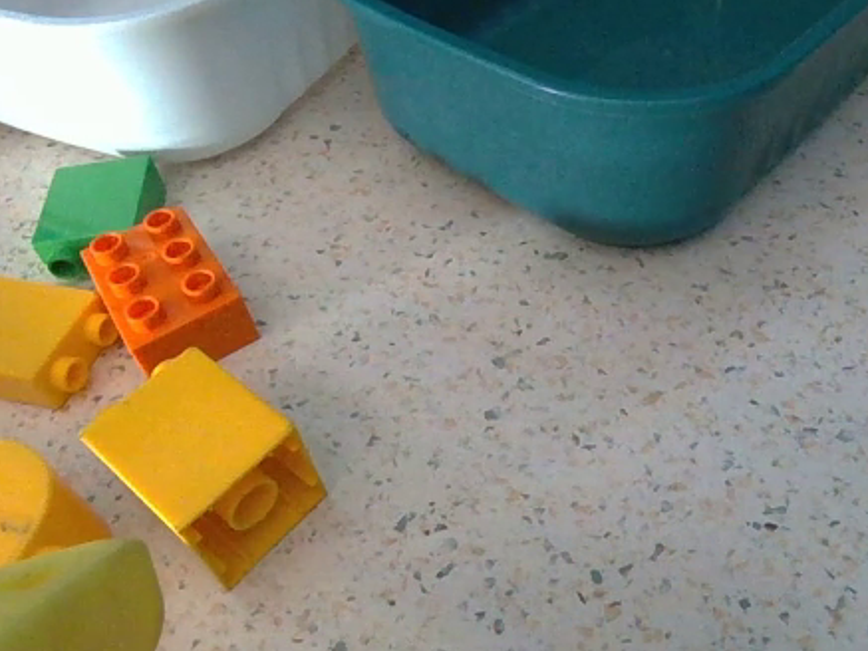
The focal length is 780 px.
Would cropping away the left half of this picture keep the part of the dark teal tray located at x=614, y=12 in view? yes
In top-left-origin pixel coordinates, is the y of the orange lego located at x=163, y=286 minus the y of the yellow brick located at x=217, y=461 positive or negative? negative
